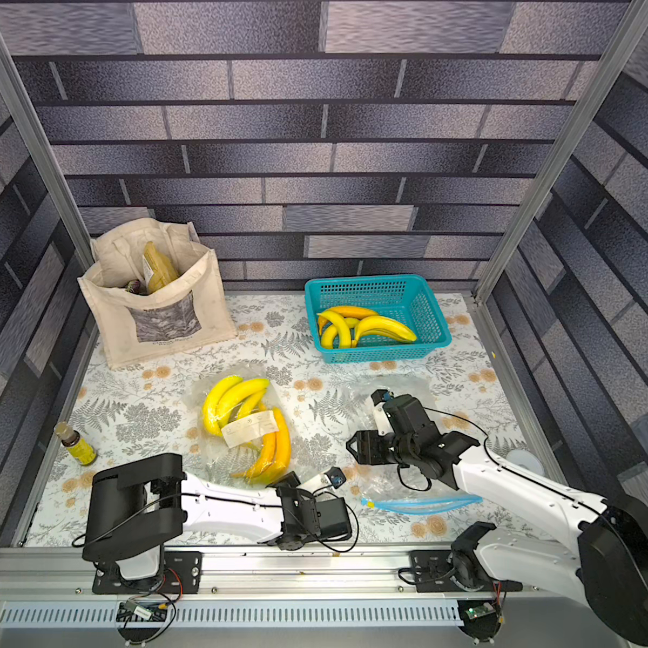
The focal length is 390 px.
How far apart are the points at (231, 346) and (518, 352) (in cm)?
80.0
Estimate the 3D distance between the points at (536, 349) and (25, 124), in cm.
132.3
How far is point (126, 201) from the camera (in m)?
1.028
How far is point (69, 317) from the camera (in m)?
1.058
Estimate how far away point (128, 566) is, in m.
0.597
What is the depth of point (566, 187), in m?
0.913
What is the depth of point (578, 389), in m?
0.871
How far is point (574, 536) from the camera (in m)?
0.450
